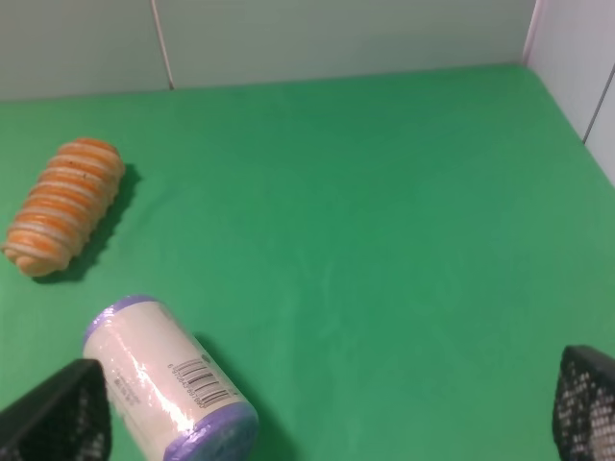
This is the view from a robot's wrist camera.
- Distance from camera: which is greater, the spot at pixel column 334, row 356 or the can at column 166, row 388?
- The spot at pixel column 334, row 356
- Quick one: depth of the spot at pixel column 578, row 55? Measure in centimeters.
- 58.2 centimeters
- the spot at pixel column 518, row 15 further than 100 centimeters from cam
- No
